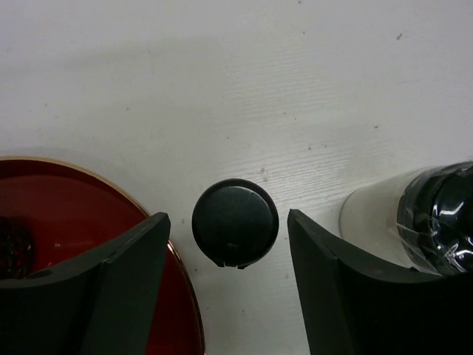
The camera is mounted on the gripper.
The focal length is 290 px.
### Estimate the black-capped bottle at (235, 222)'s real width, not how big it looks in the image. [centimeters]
4.1 centimeters, roughly.

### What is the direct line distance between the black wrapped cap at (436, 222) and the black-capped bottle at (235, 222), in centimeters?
About 8.9 centimeters.

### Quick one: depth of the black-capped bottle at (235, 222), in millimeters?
Depth: 136 millimeters.

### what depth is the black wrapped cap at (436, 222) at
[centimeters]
Looks like 12.6 centimeters.

